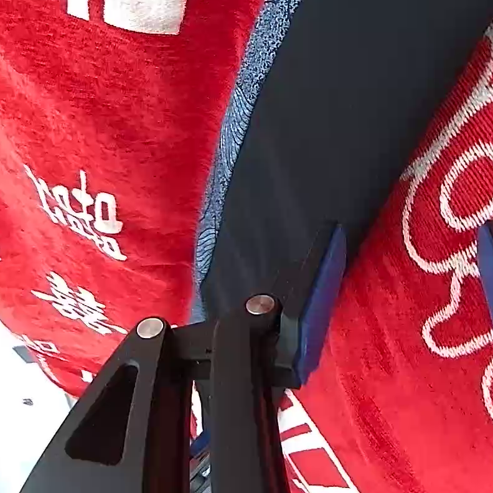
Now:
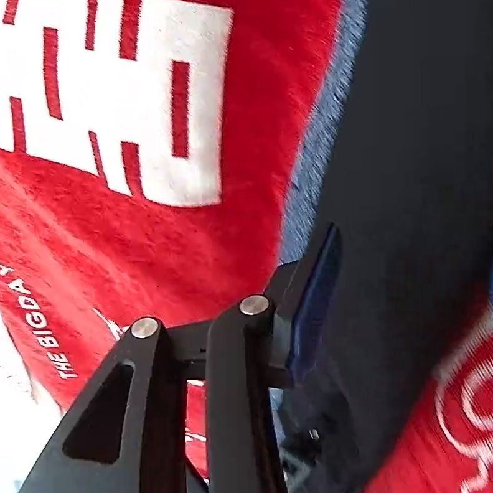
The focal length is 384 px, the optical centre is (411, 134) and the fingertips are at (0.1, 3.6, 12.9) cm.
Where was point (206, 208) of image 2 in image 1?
[164, 37]
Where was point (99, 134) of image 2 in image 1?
out of view
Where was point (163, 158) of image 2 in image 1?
out of view
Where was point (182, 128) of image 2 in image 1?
out of view
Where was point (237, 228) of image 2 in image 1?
[190, 65]
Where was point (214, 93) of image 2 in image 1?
out of view
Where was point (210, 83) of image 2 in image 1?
out of view
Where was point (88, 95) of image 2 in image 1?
out of view
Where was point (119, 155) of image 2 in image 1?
out of view
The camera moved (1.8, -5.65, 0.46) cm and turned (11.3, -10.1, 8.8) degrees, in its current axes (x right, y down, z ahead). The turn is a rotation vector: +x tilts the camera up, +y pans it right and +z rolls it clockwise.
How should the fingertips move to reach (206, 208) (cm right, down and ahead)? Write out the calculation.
Match in image 1: (164, 37)
Lens distortion: too large to triangulate
Depth ~ 28.5 cm
Right of the camera ~ -17.1 cm
Down from the camera ~ 6.1 cm
Offset = (right, down, depth) - fingertips = (-17.1, 6.1, 28.5) - (0.1, 3.6, 12.9) = (-17.2, 2.5, 15.6) cm
Would closing now pinch that exact spot? no
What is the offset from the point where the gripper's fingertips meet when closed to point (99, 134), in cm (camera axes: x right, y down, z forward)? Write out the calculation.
Match in image 1: out of view, so can't triangulate
Depth ~ 22.6 cm
Right of the camera ~ -24.3 cm
Down from the camera ~ -0.1 cm
Offset = (right, down, depth) - fingertips = (-24.3, -0.1, 22.6) - (0.1, 3.6, 12.9) = (-24.4, -3.7, 9.7) cm
Would closing now pinch that exact spot? no
